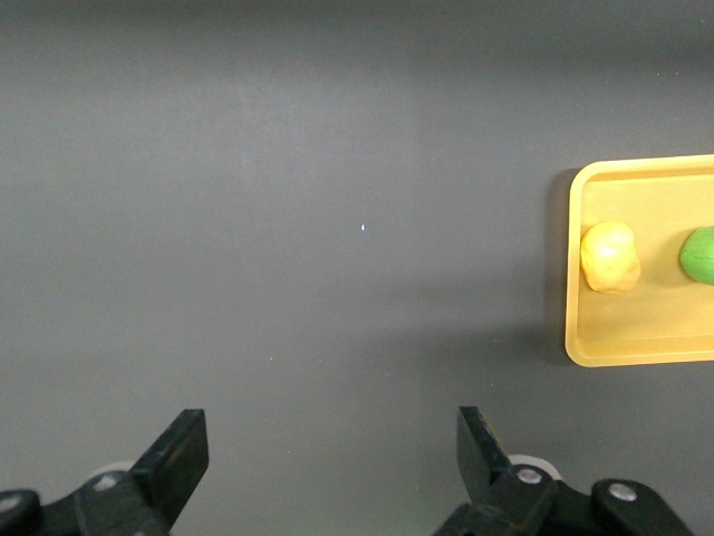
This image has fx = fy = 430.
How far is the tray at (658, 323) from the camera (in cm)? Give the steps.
True size ≈ 26.1 cm
Edge pixels: (639, 160), (639, 363)
Size in the image = 363 − 160 = 203 px
Distance from the camera = focal length × true size ÷ size in the image = 430 × 26.1 ÷ 203 = 55.3 cm
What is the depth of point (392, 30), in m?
0.515
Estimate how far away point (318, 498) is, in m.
0.639
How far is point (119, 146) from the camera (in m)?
0.543
